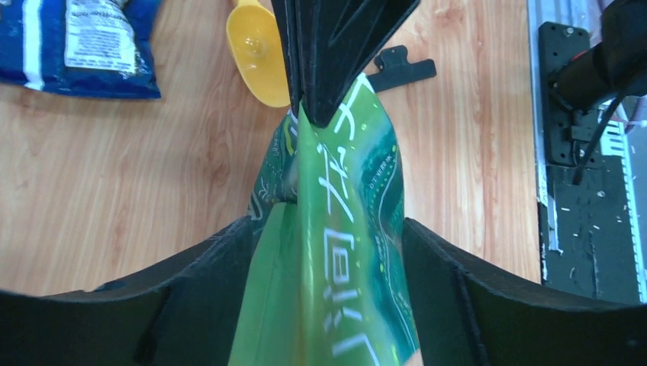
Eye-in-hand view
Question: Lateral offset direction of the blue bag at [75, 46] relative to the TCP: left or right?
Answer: Left.

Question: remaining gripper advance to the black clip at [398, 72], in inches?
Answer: 10.5 inches.

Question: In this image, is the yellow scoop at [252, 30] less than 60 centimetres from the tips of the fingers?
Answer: Yes.

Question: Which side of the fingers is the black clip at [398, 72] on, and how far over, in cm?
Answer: Right 8.2 centimetres.

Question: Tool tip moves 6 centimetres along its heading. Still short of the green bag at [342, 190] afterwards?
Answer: No.

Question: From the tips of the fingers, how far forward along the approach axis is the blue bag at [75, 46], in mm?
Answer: 196 millimetres.

